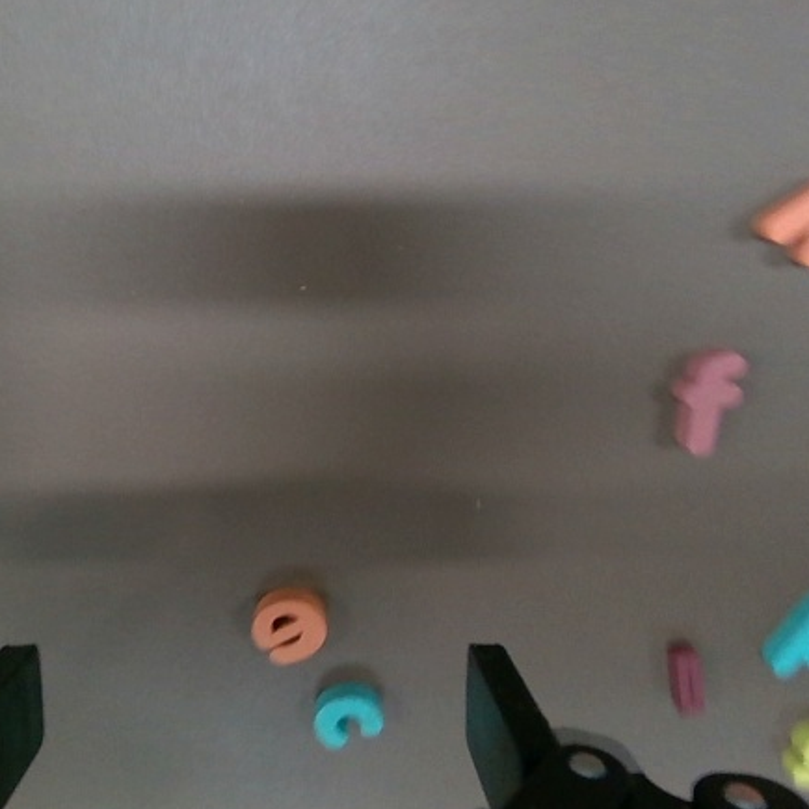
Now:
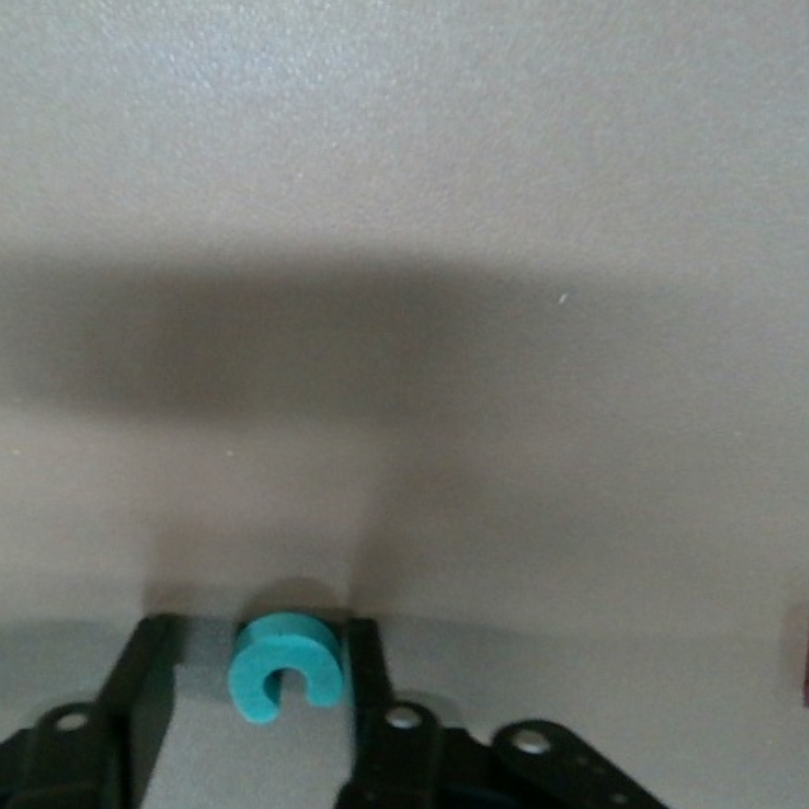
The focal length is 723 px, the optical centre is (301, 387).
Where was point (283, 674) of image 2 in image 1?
[347, 719]
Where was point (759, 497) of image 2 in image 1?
[617, 592]
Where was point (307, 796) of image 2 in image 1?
[372, 784]
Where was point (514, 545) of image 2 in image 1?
[472, 634]
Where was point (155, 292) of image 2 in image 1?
[247, 531]
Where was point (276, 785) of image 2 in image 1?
[352, 779]
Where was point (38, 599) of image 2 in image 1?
[201, 692]
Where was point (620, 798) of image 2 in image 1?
on the gripper
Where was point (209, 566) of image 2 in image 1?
[296, 664]
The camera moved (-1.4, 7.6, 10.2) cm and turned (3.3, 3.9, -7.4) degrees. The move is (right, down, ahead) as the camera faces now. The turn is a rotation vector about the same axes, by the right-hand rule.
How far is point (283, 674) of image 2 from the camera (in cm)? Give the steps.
Same point in image 1: (347, 719)
Lens distortion: small
Corrected for the turn = (347, 719) rotated by (-3.3, -3.9, 7.4) degrees = (251, 771)
Shift in y = 771 − 674 = 97 px
Pixels from centre = 771 − 387 = 384 px
Depth = (focal length × move down − pixels from centre × move ahead) ÷ shift = (723 × 7.6 − 384 × 10.2) ÷ 97 = (5494.8 − 3916.8) ÷ 97 = 1578 ÷ 97 = 16.3 cm
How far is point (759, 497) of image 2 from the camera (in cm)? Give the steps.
Same point in image 1: (617, 592)
Lens distortion: small
Corrected for the turn = (617, 592) rotated by (-3.3, -3.9, 7.4) degrees = (534, 668)
Shift in x = 534 − 759 = -225 px
Pixels from centre = 534 − 301 = 233 px
Depth = (focal length × move right − pixels from centre × move ahead) ÷ shift = (723 × (-1.4) − 233 × 10.2) ÷ (-225) = (-1012.2 − 2376.6) ÷ (-225) = -3388.8 ÷ (-225) = 15.1 cm
